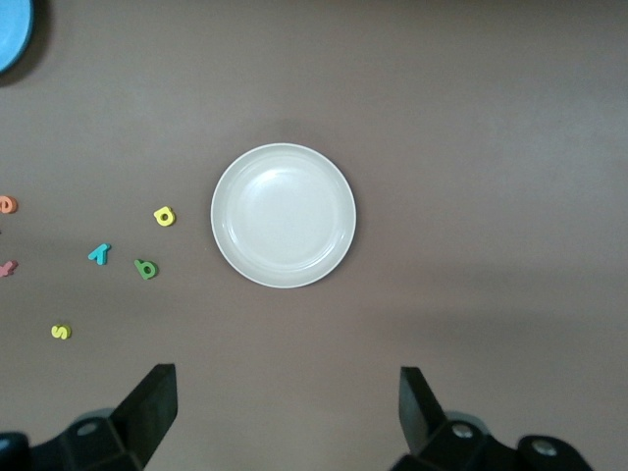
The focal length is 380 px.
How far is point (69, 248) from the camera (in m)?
0.565
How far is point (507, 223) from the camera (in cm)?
52.9
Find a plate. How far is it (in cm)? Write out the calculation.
Pixel: (282, 201)
Opposite edges: (211, 215), (355, 215)
Apparent size = 355 - 211 = 144 px
Physical size ≈ 19.8 cm
Depth = focal length × physical size / apparent size = 380 × 19.8 / 144 = 52.2 cm
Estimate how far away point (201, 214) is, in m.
0.548
